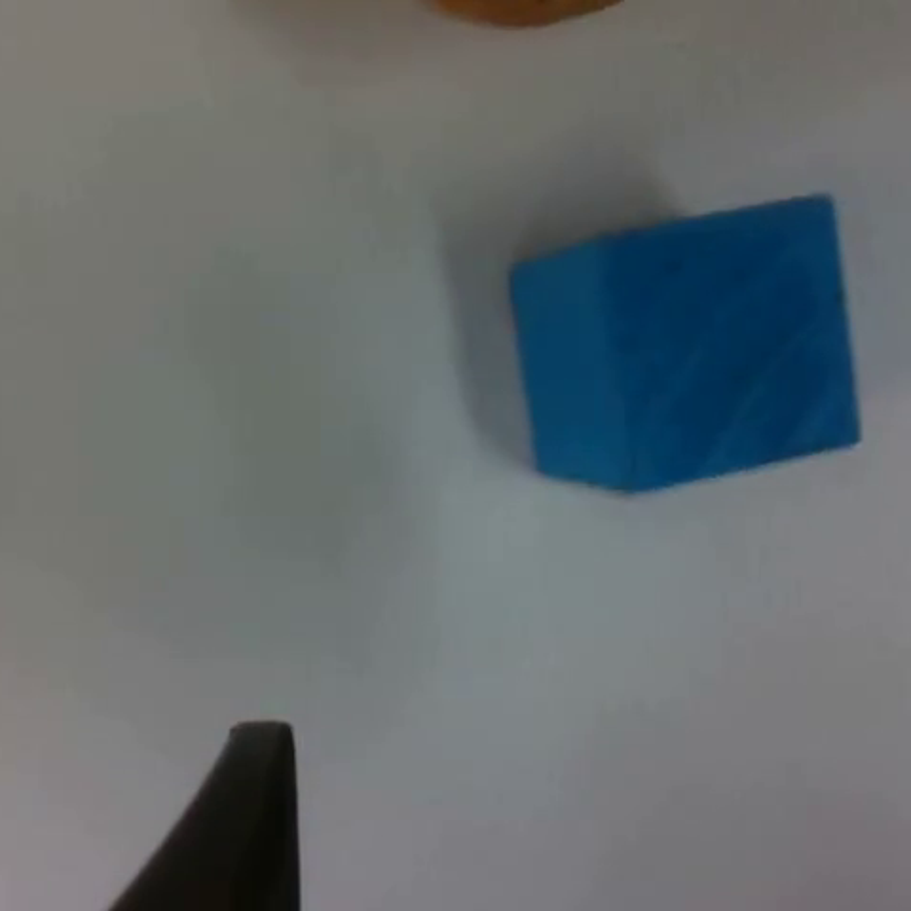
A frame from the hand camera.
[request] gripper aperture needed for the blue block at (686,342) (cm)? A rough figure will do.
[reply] 5
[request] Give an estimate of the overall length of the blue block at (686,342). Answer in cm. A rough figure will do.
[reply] 7
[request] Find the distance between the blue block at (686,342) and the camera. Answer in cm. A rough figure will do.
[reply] 22
